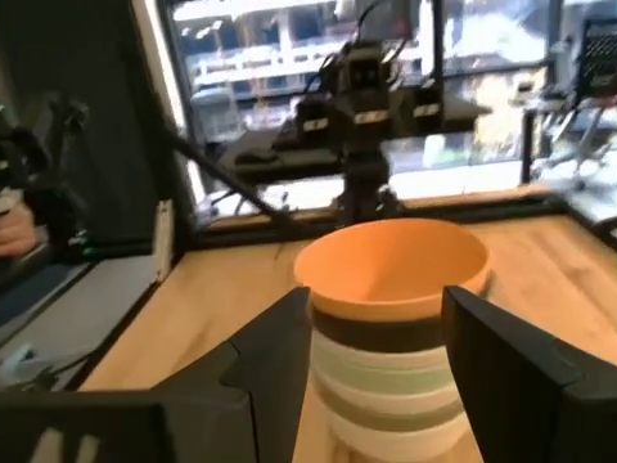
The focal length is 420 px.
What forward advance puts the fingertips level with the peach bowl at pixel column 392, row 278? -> Roughly 0.249 m.
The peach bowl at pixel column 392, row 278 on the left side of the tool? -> no
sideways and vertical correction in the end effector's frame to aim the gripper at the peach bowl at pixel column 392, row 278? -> Right by 0.036 m, down by 0.119 m.
